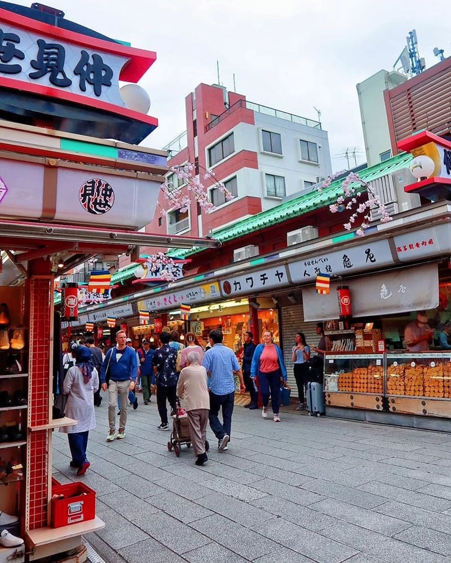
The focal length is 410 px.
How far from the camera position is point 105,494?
5387 mm

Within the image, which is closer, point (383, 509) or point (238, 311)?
point (383, 509)

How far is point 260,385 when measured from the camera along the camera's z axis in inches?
389

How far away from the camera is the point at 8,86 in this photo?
3.72 m

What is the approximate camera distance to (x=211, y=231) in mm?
19984

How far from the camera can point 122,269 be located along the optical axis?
23500mm

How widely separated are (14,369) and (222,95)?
28.3 m

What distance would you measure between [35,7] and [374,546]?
20.0 ft

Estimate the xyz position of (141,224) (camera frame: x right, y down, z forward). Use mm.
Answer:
(-851, -578, 4152)

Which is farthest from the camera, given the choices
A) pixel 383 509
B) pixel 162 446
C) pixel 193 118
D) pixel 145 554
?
pixel 193 118

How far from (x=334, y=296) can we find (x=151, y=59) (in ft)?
24.2

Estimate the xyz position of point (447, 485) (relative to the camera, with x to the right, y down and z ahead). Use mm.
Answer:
(2687, 2476, 4980)

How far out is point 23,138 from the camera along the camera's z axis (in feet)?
11.6

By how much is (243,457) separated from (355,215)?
6002mm

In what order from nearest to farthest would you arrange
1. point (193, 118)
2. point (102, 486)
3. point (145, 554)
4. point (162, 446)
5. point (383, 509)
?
point (145, 554) → point (383, 509) → point (102, 486) → point (162, 446) → point (193, 118)

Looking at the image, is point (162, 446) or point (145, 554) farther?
point (162, 446)

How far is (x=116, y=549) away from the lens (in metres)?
3.90

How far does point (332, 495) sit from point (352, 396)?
4753mm

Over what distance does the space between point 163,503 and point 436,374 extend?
5761 mm

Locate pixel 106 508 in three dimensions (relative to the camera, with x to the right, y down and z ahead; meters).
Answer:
(-1.41, 2.70, 4.88)

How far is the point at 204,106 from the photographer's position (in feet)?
91.0

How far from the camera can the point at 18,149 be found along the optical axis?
3.50 metres
